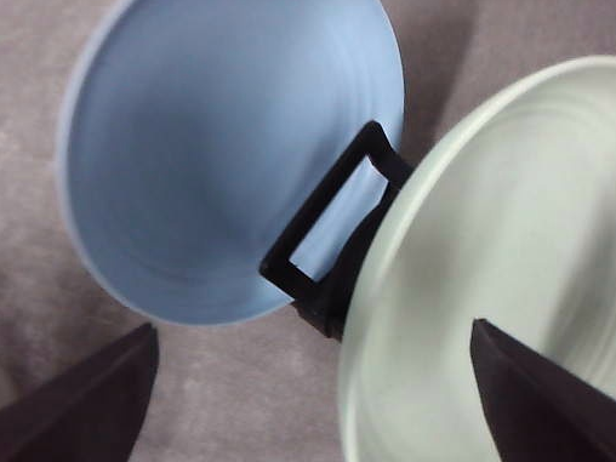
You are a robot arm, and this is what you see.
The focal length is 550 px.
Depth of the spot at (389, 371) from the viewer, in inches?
Looks like 7.2 in.
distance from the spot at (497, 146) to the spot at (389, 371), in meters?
Roughly 0.085 m in a straight line.
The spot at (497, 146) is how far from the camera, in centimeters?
18.7 cm, roughly.
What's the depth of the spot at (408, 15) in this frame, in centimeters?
Depth: 41.2 cm.
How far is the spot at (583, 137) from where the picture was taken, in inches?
I'd estimate 8.4 in.
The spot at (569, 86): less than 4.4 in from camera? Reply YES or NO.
NO
